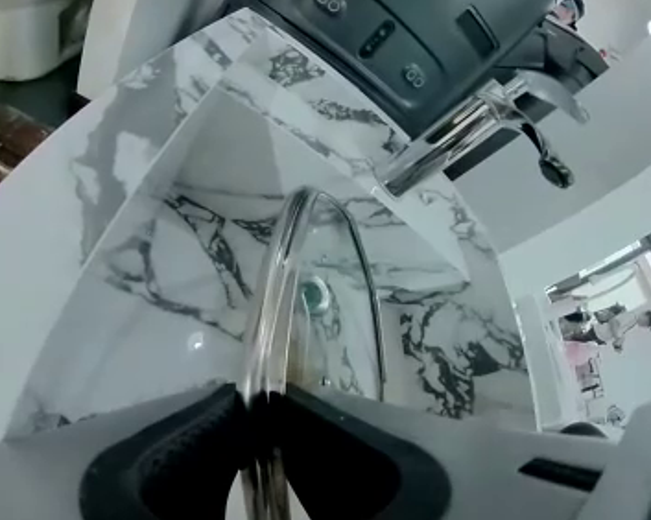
1. Is the marble sink at (165, 242) nearer than 51 cm to the camera or not?
yes
2. The spot at pixel (139, 52) is further than the spot at pixel (190, 323) by how much? Report lengths in cm. Round it.
24
3. Report the depth value at the spot at pixel (56, 70). Report lengths in cm. Round it.
49
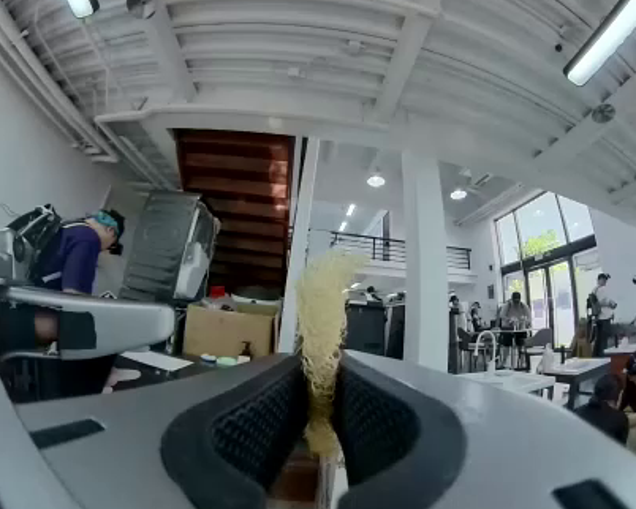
4. Is the spot at pixel (279, 247) nearer than 140 cm to the camera or not?
no
5. The spot at pixel (233, 204) is further than the spot at pixel (201, 312) by how much? Report lengths in cm. Round it.
153
6. Report the depth value at the spot at pixel (200, 152). Report lengths in cm. Round it.
257
